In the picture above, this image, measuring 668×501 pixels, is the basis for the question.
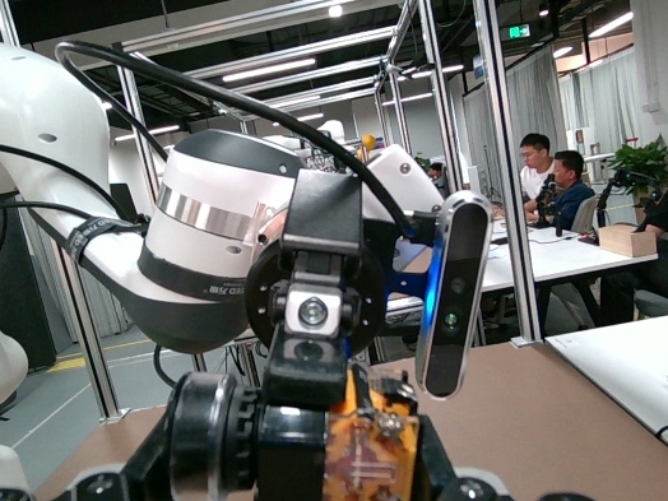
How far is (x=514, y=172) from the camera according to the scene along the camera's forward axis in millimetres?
1263

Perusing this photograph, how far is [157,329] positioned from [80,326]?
1058mm

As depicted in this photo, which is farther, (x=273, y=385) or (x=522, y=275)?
(x=522, y=275)

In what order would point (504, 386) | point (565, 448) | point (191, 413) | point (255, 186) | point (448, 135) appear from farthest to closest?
point (448, 135) → point (504, 386) → point (565, 448) → point (255, 186) → point (191, 413)

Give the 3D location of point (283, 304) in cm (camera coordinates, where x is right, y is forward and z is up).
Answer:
(-1.5, 14.9, -1.6)

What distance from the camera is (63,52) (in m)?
0.29

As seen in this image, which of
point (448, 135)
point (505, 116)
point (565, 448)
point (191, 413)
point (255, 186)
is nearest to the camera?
point (191, 413)

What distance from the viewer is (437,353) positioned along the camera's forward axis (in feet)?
0.78

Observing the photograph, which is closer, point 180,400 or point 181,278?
point 180,400

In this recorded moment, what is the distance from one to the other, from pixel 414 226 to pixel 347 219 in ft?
0.21

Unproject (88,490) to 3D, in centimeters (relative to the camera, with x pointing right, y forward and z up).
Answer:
(-5.5, 10.9, -5.4)

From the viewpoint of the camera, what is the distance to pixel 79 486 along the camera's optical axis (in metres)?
0.11

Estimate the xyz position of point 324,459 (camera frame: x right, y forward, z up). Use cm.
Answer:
(-0.2, 12.3, -5.3)

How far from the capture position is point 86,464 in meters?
1.10

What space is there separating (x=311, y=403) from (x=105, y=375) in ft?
4.34

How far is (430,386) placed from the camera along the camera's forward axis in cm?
24.1

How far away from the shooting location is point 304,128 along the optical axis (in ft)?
0.69

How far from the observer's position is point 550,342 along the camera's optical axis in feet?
4.22

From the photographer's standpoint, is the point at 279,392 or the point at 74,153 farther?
the point at 74,153

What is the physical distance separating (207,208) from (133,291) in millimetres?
83

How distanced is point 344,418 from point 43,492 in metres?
1.18

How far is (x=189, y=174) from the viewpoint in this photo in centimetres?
29.2

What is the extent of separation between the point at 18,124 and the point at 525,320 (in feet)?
4.01
